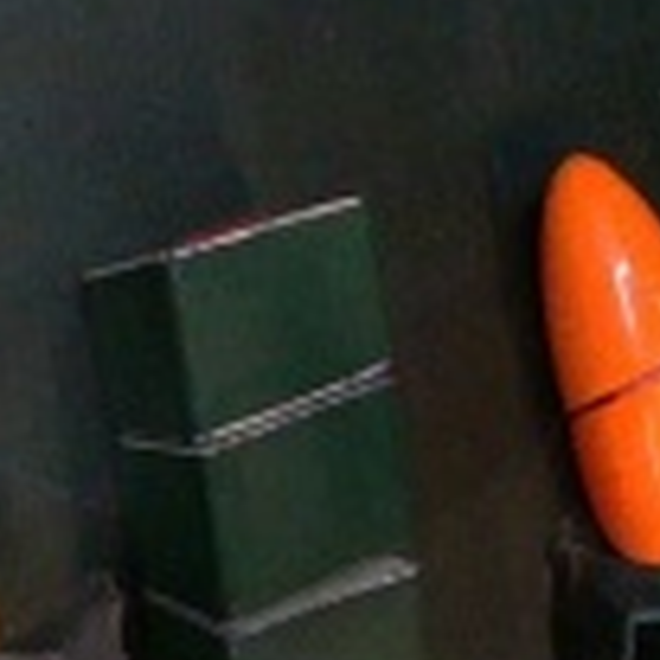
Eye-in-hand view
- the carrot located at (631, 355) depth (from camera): 22.1cm
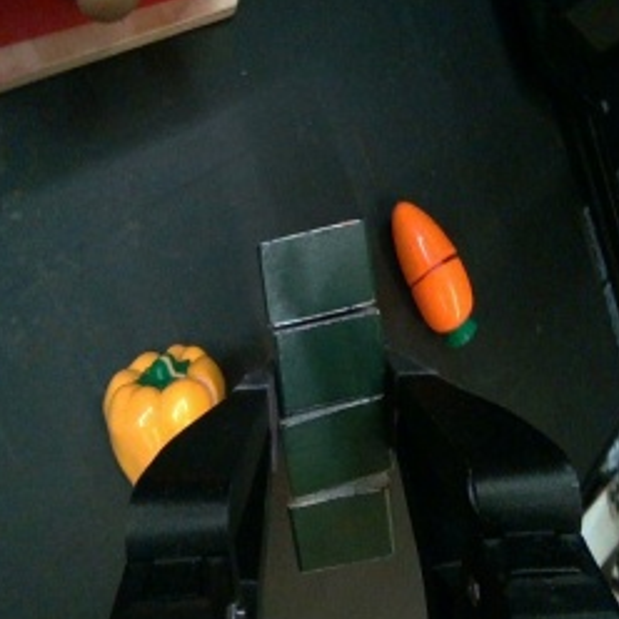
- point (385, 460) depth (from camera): 12.6cm
